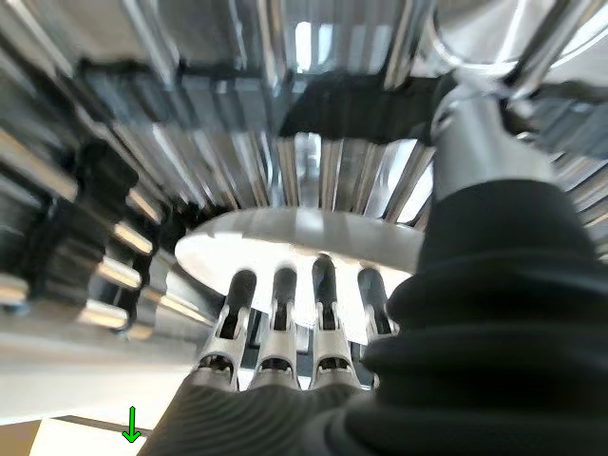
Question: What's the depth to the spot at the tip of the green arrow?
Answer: 36.8 centimetres

